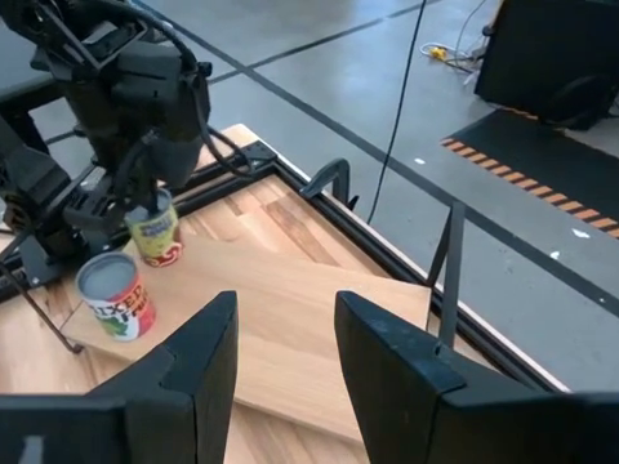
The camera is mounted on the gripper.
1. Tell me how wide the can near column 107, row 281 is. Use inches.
2.2 in
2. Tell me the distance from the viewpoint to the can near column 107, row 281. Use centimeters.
44.8 cm
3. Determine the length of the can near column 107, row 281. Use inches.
4.0 in
